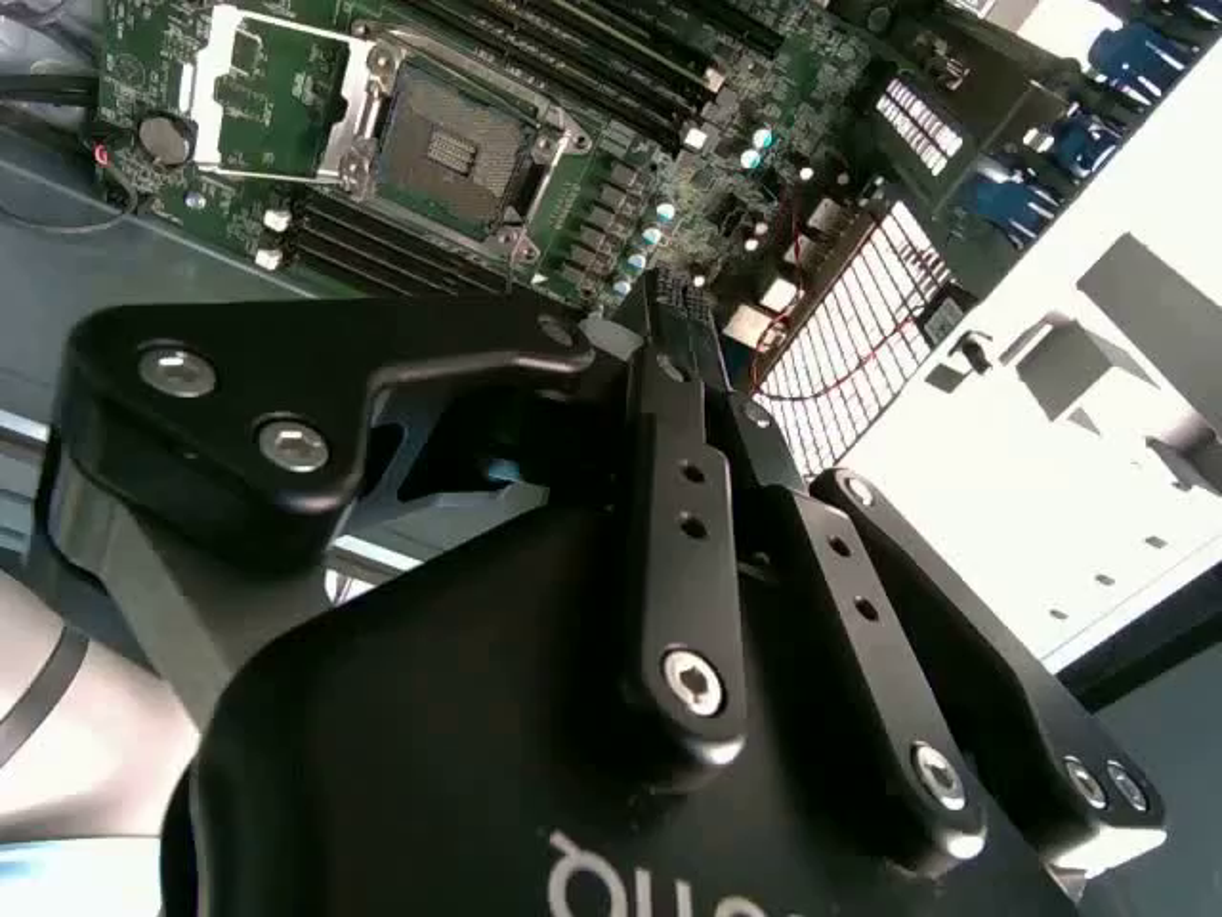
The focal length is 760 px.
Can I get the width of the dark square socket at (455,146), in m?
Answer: About 0.083 meters.
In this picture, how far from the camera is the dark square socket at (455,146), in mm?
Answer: About 319 millimeters.
